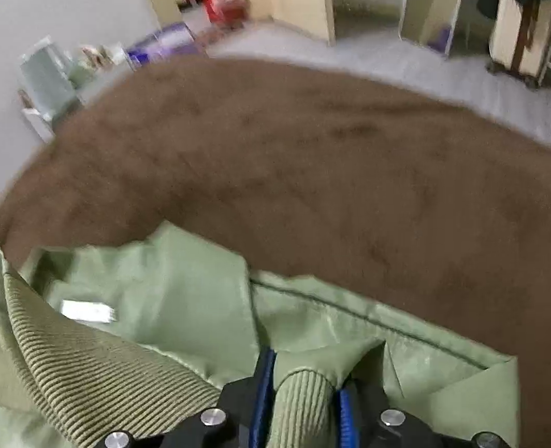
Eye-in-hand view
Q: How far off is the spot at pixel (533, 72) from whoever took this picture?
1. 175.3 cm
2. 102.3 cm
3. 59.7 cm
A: 2
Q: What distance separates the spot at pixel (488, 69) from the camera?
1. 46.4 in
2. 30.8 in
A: 1
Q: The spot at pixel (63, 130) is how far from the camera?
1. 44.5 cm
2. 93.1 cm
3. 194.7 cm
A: 1
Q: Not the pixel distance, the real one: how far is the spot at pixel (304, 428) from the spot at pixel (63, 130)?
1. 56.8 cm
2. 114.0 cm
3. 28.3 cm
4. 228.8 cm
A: 1
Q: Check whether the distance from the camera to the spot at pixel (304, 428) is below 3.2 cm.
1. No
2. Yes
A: 1
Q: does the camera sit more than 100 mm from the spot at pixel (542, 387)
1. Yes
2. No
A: 1
